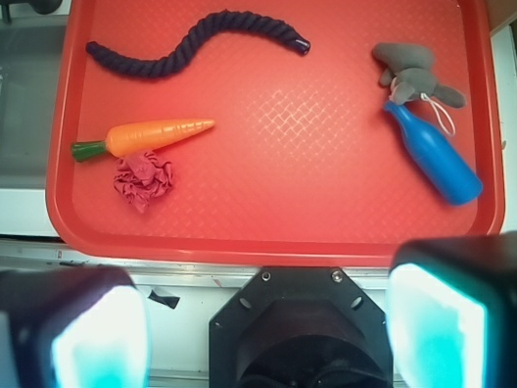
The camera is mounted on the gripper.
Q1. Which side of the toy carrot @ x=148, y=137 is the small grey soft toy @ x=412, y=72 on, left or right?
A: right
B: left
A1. A

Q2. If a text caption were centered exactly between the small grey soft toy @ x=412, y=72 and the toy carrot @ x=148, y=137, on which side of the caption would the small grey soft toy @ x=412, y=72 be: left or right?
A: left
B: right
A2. B

